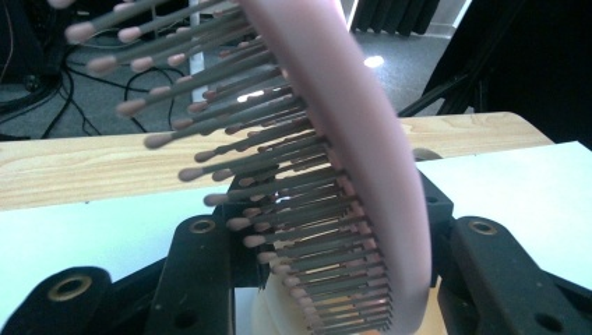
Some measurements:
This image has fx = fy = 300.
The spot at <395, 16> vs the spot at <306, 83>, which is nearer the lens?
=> the spot at <306, 83>
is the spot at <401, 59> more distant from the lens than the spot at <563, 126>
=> yes
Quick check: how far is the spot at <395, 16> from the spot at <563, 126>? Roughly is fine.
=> 1464 millimeters
